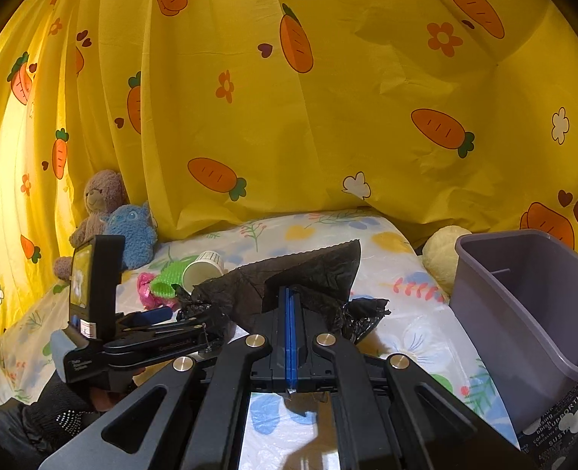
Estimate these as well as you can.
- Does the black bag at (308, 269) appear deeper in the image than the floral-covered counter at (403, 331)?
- No
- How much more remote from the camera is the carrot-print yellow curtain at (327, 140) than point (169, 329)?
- 24 cm
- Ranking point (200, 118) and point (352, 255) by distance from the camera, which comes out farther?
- Point (200, 118)
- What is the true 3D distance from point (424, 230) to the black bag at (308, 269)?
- 48 cm
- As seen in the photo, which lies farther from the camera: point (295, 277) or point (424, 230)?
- Point (424, 230)
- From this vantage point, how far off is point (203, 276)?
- 33 cm
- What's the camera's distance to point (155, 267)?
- 47 cm
